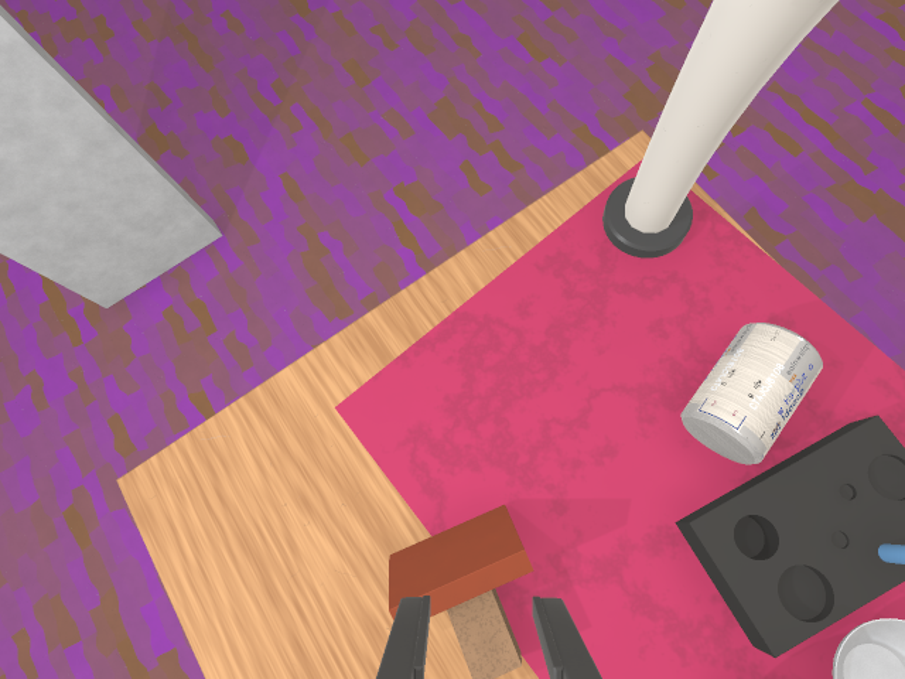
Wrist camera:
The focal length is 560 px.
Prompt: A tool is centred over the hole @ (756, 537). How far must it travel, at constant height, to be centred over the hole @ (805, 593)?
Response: Around 5.3 centimetres.

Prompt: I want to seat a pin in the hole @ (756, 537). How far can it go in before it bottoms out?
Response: Around 2.8 centimetres.

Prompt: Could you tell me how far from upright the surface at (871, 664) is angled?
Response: Around 90 degrees.

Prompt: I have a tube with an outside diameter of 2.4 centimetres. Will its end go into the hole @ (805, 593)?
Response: Yes.

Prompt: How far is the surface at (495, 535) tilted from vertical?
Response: Around 30 degrees.

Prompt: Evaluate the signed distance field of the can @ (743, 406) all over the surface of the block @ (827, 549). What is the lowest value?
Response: Around 1.3 centimetres.

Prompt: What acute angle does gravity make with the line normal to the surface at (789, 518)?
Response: Around 0 degrees.

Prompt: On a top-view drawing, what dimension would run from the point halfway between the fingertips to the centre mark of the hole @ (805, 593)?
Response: Around 24.6 centimetres.

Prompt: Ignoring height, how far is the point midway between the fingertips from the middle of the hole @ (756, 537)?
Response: Around 21.2 centimetres.

